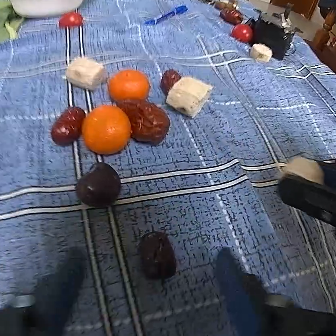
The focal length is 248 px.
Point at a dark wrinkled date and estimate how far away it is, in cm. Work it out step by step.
Location: (157, 255)
Endpoints: (153, 231), (160, 280)
Apparent size = √((160 − 153)² + (280 − 231)²) = 49 px
Real size ≈ 2.7 cm
Distance from the camera = focal length × real size ÷ apparent size = 248 × 2.7 ÷ 49 = 13.7 cm
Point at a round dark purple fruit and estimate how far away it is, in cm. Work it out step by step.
Location: (98, 184)
Endpoints: (83, 203), (115, 171)
Apparent size = √((115 − 83)² + (203 − 171)²) = 45 px
Real size ≈ 2.7 cm
Distance from the camera = focal length × real size ÷ apparent size = 248 × 2.7 ÷ 45 = 14.9 cm
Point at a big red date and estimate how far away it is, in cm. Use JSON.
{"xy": [148, 120], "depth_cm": 16.2}
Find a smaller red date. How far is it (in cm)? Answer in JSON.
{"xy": [68, 125], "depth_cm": 15.9}
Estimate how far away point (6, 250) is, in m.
0.127
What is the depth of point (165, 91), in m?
0.207
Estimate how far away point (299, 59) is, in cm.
28.5
